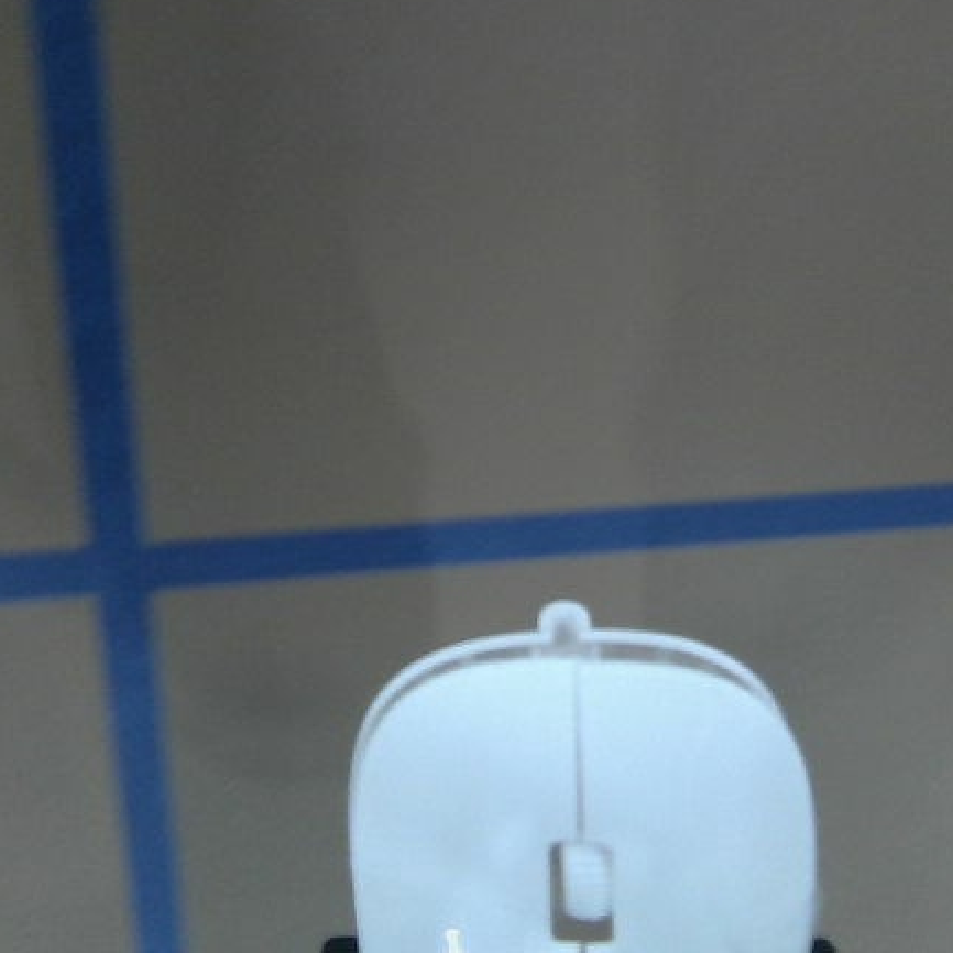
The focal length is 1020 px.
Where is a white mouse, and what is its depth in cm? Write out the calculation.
Pixel: (573, 786)
Edge pixels: (351, 776), (806, 776)
Apparent size = 806 - 351 = 455 px
Real size ≈ 6.3 cm
Distance = focal length · real size / apparent size = 1020 · 6.3 / 455 = 14.1 cm
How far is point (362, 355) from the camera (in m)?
0.18
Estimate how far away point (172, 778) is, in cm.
20.9
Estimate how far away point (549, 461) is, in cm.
19.7
